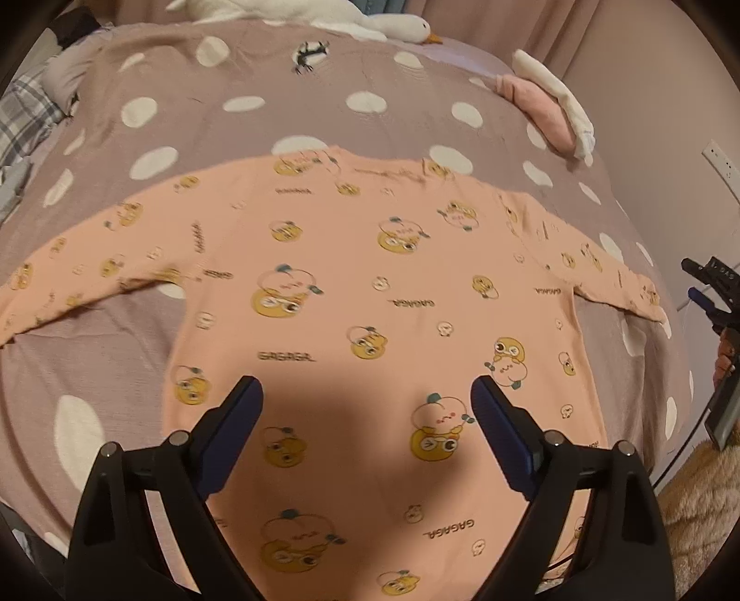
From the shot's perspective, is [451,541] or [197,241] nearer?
[451,541]

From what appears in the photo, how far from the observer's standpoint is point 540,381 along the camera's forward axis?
7.90 inches

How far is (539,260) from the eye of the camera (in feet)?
0.91

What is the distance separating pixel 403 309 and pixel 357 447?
103mm

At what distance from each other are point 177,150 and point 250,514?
0.39 metres

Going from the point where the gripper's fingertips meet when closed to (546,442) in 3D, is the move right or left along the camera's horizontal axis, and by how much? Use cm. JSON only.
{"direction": "right", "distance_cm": 5.3}

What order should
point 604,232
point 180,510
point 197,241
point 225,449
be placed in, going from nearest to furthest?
point 180,510 < point 225,449 < point 197,241 < point 604,232

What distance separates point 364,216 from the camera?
9.80 inches

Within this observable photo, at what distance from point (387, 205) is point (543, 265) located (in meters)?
0.18

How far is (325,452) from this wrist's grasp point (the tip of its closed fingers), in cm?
5.8

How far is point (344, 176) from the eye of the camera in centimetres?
27.3

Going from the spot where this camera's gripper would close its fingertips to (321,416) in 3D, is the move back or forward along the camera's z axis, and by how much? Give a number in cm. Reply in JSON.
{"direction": "forward", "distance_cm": 2.4}

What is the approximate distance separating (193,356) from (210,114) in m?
0.38

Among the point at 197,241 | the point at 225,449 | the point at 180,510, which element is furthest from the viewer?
the point at 197,241

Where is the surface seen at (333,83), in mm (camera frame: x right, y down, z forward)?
(-66, -385, 387)

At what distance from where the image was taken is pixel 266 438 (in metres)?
0.14

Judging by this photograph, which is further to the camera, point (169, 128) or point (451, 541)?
point (169, 128)

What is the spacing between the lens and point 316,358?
0.17m

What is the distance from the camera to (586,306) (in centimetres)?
26.7

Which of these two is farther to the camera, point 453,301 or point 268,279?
point 453,301

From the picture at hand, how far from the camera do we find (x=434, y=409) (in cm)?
17.3

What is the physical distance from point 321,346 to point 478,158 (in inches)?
14.63

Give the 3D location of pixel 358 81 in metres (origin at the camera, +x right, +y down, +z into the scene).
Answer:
(-0.023, -0.397, 0.395)

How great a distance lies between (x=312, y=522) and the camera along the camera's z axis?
0.390 feet

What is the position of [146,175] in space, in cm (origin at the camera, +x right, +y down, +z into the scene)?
(-26.3, -14.8, 22.8)

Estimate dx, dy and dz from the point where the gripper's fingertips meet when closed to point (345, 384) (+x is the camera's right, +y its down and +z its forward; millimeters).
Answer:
(-16, 16, 39)

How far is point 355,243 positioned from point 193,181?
181 millimetres
